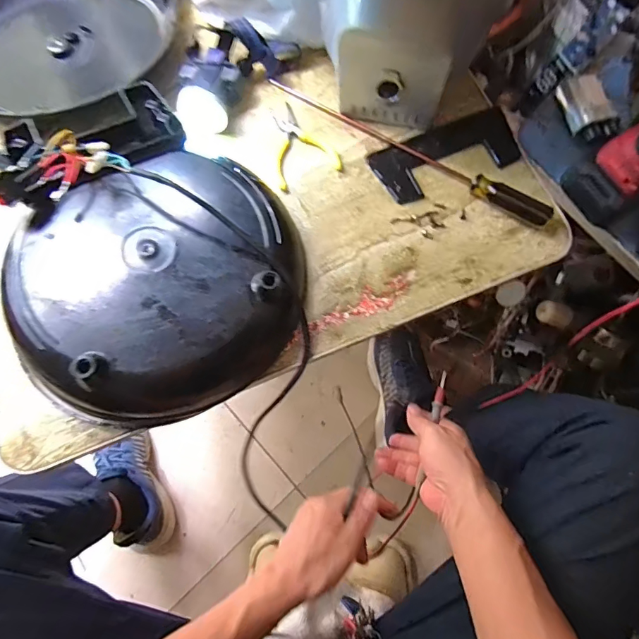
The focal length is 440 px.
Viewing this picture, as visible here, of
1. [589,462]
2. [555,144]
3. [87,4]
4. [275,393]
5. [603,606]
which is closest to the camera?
[603,606]

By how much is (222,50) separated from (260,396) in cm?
61.7

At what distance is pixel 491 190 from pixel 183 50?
0.430 metres

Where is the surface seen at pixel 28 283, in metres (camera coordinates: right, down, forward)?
(-0.277, -0.035, 0.418)

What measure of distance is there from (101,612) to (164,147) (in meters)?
0.478

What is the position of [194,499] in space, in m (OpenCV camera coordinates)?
(-0.256, 0.369, 0.897)

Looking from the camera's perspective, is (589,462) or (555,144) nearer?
(589,462)

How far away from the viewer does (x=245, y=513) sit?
861 mm

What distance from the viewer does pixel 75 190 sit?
0.443 m

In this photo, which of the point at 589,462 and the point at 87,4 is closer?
the point at 589,462

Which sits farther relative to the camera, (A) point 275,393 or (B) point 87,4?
(A) point 275,393

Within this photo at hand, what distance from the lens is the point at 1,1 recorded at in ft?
2.021

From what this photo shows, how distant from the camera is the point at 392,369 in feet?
2.822

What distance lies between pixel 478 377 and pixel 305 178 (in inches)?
21.77

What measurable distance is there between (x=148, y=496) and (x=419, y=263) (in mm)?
647

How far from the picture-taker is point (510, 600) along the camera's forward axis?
362 mm

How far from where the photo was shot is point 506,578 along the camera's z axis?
371mm

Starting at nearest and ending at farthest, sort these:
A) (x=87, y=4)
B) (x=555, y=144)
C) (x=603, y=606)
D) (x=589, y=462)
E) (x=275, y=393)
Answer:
(x=603, y=606)
(x=589, y=462)
(x=555, y=144)
(x=87, y=4)
(x=275, y=393)

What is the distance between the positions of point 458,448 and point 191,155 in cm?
42.3

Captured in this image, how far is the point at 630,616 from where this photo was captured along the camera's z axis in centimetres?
37.8

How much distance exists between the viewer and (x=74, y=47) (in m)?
0.613

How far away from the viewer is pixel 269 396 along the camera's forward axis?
3.010 ft

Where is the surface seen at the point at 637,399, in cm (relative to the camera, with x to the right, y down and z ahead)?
(56.1, 14.1, 77.4)
